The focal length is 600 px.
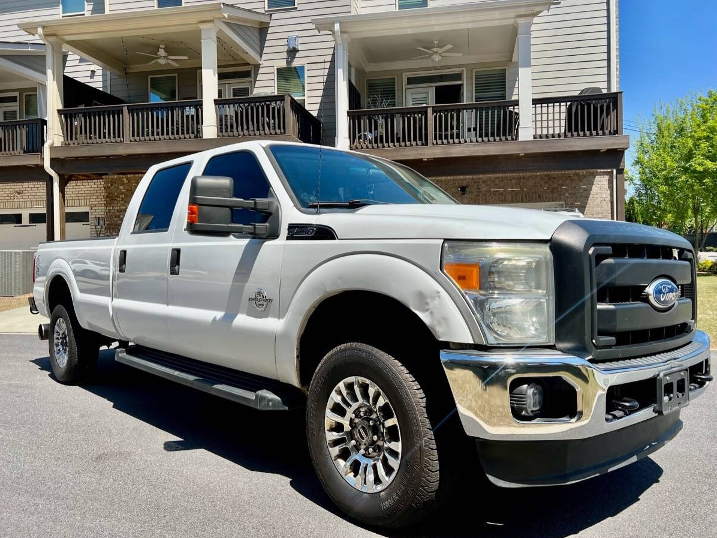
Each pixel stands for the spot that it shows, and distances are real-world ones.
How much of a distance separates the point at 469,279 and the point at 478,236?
0.65ft

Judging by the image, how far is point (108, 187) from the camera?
17693mm

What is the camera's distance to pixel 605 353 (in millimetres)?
2717

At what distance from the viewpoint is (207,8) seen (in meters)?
13.0

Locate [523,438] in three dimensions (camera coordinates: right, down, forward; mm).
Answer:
(696, 718, 2542)

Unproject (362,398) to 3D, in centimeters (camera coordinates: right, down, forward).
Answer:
(2, 67, 308)

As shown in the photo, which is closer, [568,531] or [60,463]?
[568,531]

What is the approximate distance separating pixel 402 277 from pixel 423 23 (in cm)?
1187

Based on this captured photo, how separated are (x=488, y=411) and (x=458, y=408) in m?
0.13

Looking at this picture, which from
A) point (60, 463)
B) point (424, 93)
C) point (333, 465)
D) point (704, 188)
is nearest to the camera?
point (333, 465)

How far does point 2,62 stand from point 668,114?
2586cm

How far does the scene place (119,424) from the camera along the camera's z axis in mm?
4852

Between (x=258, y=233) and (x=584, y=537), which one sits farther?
(x=258, y=233)

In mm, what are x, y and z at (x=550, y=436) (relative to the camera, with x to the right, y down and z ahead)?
(812, 707, 2542)

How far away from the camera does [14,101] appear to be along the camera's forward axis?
19005 mm

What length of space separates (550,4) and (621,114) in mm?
2752

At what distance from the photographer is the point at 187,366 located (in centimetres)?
443

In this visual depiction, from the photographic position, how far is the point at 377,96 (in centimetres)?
1649

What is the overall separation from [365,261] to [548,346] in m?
0.96

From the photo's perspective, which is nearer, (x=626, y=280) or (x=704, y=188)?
(x=626, y=280)

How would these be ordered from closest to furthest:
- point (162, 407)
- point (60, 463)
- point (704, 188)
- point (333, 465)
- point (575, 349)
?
1. point (575, 349)
2. point (333, 465)
3. point (60, 463)
4. point (162, 407)
5. point (704, 188)

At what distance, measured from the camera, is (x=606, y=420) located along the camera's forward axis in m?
2.62

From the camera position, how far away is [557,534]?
3.01 m
